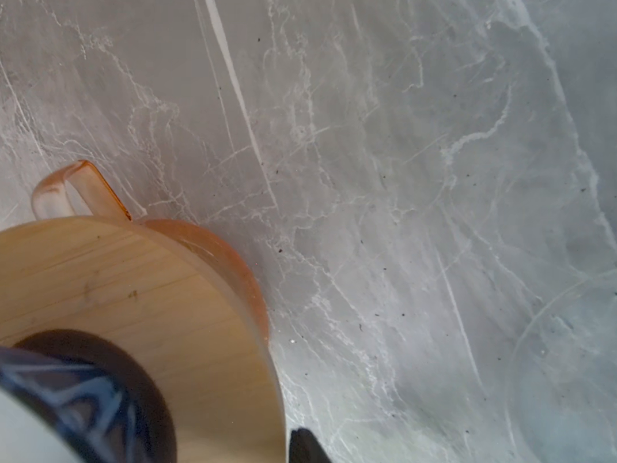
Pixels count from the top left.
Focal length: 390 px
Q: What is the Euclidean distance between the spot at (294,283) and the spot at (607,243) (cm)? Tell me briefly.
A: Roughly 14.0 centimeters.
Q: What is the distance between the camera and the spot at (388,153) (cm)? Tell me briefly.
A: It's roughly 20.3 centimeters from the lens.
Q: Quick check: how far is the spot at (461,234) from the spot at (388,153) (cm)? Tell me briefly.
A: Roughly 4.9 centimeters in a straight line.
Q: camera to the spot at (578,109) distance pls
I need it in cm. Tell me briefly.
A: About 20.9 centimeters from the camera.
